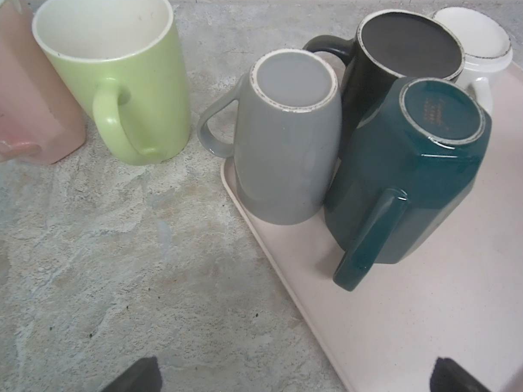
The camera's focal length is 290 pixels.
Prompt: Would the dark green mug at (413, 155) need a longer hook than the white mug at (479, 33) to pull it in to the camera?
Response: no

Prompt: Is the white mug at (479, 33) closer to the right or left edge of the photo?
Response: right

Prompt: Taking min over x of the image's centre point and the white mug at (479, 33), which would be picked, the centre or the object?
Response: the centre

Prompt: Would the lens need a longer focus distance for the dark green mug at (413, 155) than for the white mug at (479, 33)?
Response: no

